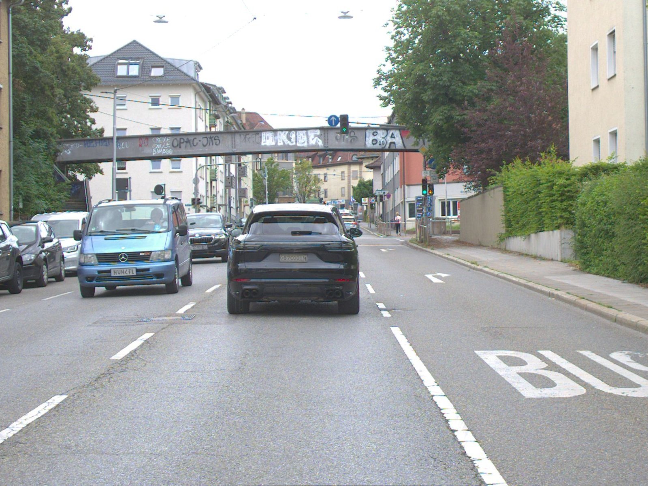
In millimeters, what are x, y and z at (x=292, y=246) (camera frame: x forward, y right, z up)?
(19542, -445, -54)

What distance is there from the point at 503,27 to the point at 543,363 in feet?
142

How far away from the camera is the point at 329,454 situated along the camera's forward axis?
8760 mm

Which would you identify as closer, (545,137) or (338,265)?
(338,265)

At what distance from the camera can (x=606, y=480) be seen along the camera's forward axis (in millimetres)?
7884

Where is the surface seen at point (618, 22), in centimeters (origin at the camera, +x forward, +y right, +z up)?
(4149, 883, 658)

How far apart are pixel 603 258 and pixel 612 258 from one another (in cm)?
68

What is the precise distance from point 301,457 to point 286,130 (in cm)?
6667

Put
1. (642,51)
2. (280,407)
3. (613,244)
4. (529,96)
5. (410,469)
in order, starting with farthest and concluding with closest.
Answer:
(529,96) > (642,51) > (613,244) > (280,407) > (410,469)

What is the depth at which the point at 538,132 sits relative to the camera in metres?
51.5

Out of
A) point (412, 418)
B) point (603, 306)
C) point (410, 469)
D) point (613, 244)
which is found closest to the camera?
point (410, 469)

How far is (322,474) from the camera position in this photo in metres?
8.08

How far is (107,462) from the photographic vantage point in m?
8.47

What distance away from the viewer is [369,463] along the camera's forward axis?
8.47 metres

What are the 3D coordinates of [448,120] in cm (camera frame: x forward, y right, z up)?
(5567, 499, 490)

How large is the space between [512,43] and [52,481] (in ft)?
152

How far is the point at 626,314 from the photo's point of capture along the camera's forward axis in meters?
19.5

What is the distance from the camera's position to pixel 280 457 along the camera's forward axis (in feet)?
28.6

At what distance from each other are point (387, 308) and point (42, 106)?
33133mm

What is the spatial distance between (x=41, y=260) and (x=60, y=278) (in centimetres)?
92

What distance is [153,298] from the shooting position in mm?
25747

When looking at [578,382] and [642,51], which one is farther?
[642,51]

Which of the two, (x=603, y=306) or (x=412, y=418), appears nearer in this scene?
(x=412, y=418)
